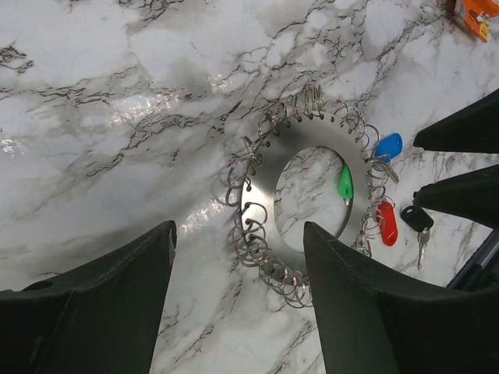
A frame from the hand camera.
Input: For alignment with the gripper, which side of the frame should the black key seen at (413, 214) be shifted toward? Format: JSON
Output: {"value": "left"}
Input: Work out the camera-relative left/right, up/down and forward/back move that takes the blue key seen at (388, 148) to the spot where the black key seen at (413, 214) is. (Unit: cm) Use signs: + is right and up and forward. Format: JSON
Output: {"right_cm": 4.0, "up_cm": -6.6, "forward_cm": 3.0}
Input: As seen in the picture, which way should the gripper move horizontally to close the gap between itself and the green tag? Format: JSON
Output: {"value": "right"}
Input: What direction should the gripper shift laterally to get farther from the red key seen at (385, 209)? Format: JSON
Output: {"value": "left"}
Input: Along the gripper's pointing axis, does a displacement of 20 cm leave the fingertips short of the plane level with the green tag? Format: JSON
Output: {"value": false}
